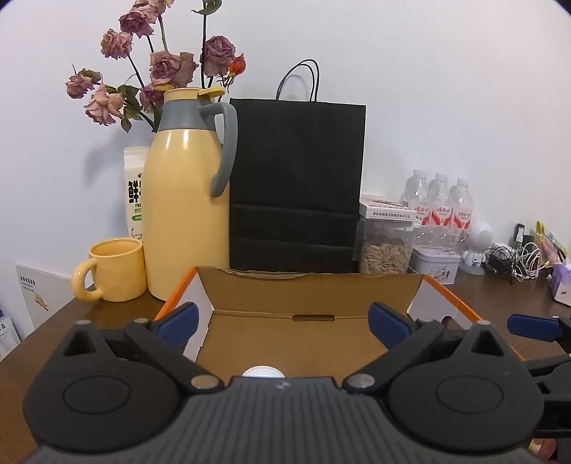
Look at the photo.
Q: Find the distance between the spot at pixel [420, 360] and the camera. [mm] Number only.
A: 72
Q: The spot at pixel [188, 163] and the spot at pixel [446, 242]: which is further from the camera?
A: spot at pixel [446, 242]
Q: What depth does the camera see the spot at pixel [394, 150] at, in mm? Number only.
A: 552
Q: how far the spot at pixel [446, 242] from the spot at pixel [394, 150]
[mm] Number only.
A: 251
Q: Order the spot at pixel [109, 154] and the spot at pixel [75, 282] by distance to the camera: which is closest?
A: spot at pixel [75, 282]
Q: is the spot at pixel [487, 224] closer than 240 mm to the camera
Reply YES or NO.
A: NO
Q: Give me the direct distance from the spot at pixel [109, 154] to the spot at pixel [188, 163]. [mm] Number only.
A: 429
